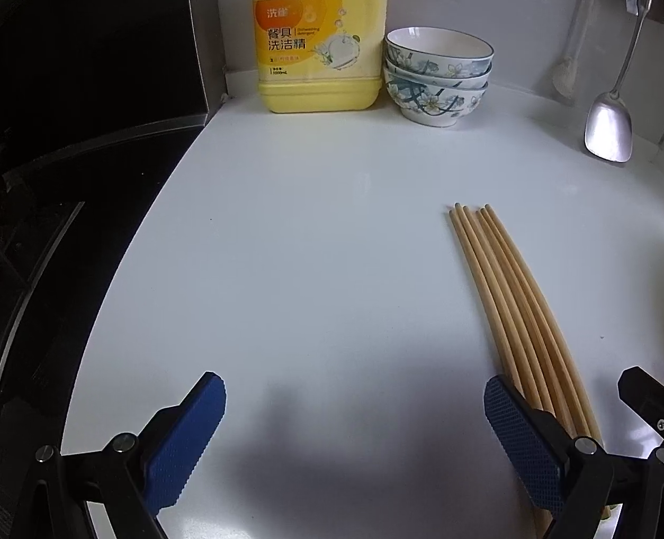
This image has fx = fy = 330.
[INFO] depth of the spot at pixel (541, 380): 5.8 in
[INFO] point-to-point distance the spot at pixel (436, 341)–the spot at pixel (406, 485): 3.2 in
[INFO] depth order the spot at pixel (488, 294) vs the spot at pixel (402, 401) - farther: the spot at pixel (488, 294)
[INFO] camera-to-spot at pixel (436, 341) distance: 6.7 in
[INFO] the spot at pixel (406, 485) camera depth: 4.9 in
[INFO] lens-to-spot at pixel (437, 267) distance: 8.0 in
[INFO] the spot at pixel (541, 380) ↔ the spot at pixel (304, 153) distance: 10.4 in
